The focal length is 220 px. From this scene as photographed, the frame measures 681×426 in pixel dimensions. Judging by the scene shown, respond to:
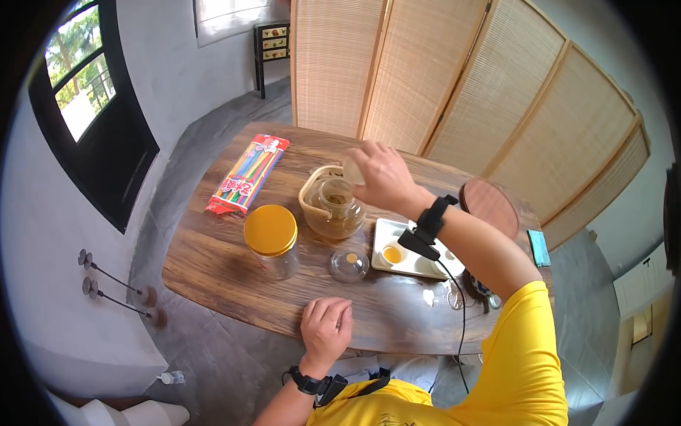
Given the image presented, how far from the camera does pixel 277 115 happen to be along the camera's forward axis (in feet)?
6.431

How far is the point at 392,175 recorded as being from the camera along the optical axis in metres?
0.336

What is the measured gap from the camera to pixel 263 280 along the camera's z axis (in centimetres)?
43.0

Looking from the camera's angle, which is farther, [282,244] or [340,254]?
[340,254]

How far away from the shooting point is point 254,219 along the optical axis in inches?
12.95

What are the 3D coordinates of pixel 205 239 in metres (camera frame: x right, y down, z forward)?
(-0.322, 0.062, 0.458)

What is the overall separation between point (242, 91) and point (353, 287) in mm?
2196

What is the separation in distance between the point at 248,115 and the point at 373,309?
6.429 ft

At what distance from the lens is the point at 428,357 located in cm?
54.8

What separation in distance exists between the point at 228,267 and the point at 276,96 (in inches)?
85.71

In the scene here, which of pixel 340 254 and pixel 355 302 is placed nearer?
pixel 355 302

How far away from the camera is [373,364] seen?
1.717 feet

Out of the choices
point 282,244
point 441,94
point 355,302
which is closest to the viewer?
point 282,244

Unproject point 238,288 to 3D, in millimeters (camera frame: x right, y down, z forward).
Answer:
(-213, 157, 411)

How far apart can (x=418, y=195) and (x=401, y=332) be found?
286 mm

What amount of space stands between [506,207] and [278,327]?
0.779 meters

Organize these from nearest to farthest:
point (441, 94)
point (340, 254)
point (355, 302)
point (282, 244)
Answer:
point (282, 244)
point (355, 302)
point (340, 254)
point (441, 94)

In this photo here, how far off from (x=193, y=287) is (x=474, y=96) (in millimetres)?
1219

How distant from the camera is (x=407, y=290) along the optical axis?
1.503 feet

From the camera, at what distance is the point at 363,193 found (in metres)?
0.375

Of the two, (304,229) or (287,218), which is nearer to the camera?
(287,218)

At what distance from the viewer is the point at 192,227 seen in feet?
1.584

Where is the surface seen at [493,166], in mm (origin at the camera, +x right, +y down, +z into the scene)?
(941, -298, 1119)
